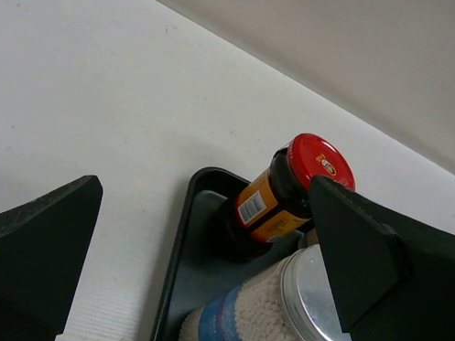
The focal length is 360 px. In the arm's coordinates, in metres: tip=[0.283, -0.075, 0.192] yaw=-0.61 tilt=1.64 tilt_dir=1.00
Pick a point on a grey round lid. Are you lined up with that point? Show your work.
Grey round lid: at (308, 299)
Where the gripper would land if lowered straight down: (81, 313)
Error right in the image ~ 0.083 m
Error up in the image ~ -0.021 m, ignoring height (the point only appears above the landing spot because of the viewpoint)
Image right, in the arm's axes = (cos(yaw), sin(yaw)) = (cos(-0.61), sin(-0.61)) = (0.820, -0.573)
Image up, in the arm's axes = (-sin(yaw), cos(yaw)) = (0.573, 0.820)
Move = error right * image right + error up * image up = 0.083 * (0.820, -0.573) + (-0.021) * (0.573, 0.820) = (0.056, -0.065) m
Target = tip + move = (0.283, -0.075) + (0.056, -0.065) = (0.339, -0.140) m
Distance to move = sqrt(0.056**2 + (-0.065)**2) = 0.086 m
Lined up (within 0.02 m)? 0.086 >= 0.02, so no
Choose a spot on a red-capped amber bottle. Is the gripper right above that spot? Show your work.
Red-capped amber bottle: at (271, 207)
Where the gripper would land if lowered straight down: (81, 313)
Error right in the image ~ 0.115 m
Error up in the image ~ 0.080 m
Image right, in the arm's axes = (cos(yaw), sin(yaw)) = (cos(-0.61), sin(-0.61)) = (0.820, -0.573)
Image up, in the arm's axes = (-sin(yaw), cos(yaw)) = (0.573, 0.820)
Move = error right * image right + error up * image up = 0.115 * (0.820, -0.573) + 0.080 * (0.573, 0.820) = (0.140, 0.000) m
Target = tip + move = (0.283, -0.075) + (0.140, 0.000) = (0.423, -0.075) m
Distance to move = sqrt(0.140**2 + 0.000**2) = 0.140 m
Lined up (within 0.02 m)? 0.140 >= 0.02, so no
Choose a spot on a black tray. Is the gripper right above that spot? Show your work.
Black tray: at (200, 276)
Where the gripper would land if lowered straight down: (81, 313)
Error right in the image ~ 0.095 m
Error up in the image ~ 0.048 m
Image right, in the arm's axes = (cos(yaw), sin(yaw)) = (cos(-0.61), sin(-0.61)) = (0.820, -0.573)
Image up, in the arm's axes = (-sin(yaw), cos(yaw)) = (0.573, 0.820)
Move = error right * image right + error up * image up = 0.095 * (0.820, -0.573) + 0.048 * (0.573, 0.820) = (0.105, -0.015) m
Target = tip + move = (0.283, -0.075) + (0.105, -0.015) = (0.388, -0.090) m
Distance to move = sqrt(0.105**2 + (-0.015)**2) = 0.106 m
Lined up (within 0.02 m)? 0.106 >= 0.02, so no
